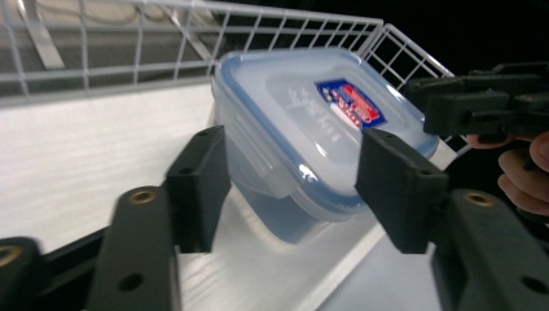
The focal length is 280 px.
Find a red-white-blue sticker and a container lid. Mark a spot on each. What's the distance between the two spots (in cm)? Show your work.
Red-white-blue sticker: at (342, 93), depth ≈ 16.1 cm
Container lid: at (315, 95), depth ≈ 15.0 cm
Gap in the image plane ≈ 1.7 cm
Depth gap = 16.1 - 15.0 = 1.1 cm
Straight-line distance = √(gap in the image plane² + depth gap²) = √(1.7² + 1.1²) = 2.0 cm
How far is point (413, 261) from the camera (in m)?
0.45
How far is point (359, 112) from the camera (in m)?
0.16
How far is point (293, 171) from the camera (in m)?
0.12
